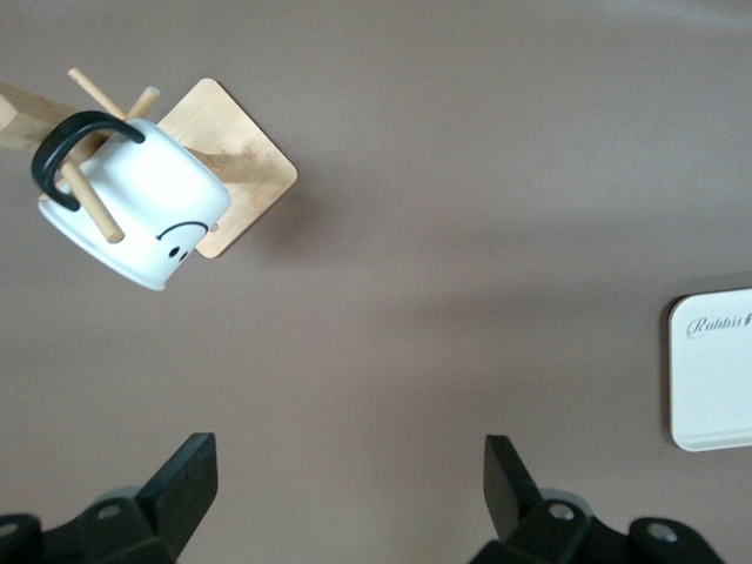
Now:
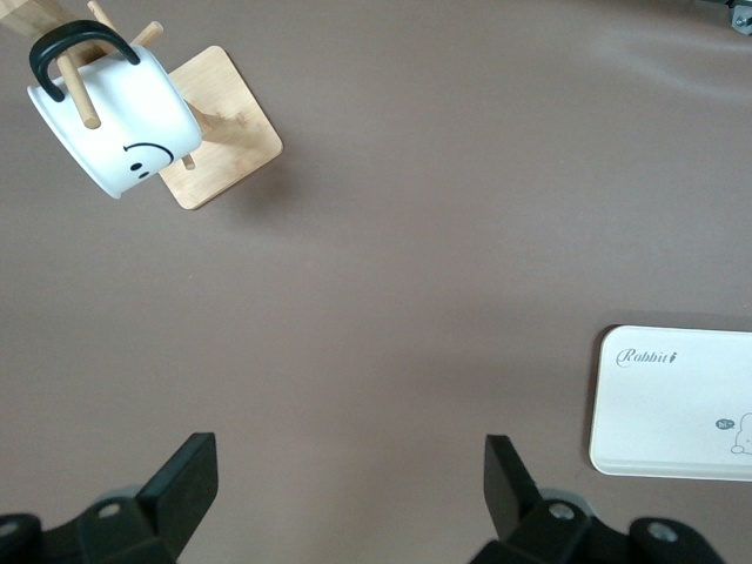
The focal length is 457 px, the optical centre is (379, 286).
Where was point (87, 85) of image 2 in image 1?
[96, 187]
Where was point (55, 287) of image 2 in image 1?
[94, 360]
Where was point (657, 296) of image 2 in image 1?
[723, 257]
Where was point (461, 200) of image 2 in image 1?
[496, 194]
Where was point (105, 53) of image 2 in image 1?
[105, 138]
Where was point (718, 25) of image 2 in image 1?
out of view
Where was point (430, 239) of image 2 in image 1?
[470, 241]
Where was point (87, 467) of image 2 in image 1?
hidden
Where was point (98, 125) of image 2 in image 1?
[122, 237]
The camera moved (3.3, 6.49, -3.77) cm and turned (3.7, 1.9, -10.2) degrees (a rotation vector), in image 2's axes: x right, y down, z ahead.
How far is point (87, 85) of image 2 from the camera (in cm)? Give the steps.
In image 1: (96, 187)
Lens distortion: small
Corrected for the turn = (96, 187) rotated by (-3.7, -1.9, 10.2) degrees = (99, 166)
Parallax in y = 166 - 85 = 81 px
Pixels from centre = 166 - 286 = -120 px
Depth = (focal length * move down - pixels from centre * move ahead) / parallax = (457 * 6.49 - (-120) * (-3.77)) / 81 = (2965.93 - 452.4) / 81 = 2513.53 / 81 = 31.0 cm
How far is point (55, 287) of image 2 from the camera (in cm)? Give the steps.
In image 1: (94, 360)
Lens distortion: small
Corrected for the turn = (94, 360) rotated by (-3.7, -1.9, 10.2) degrees = (58, 338)
Parallax in y = 338 - 287 = 51 px
Pixels from centre = 338 - 286 = 52 px
Depth = (focal length * move down - pixels from centre * move ahead) / parallax = (457 * 6.49 - 52 * (-3.77)) / 51 = (2965.93 - (-196.04)) / 51 = 3161.97 / 51 = 62.0 cm
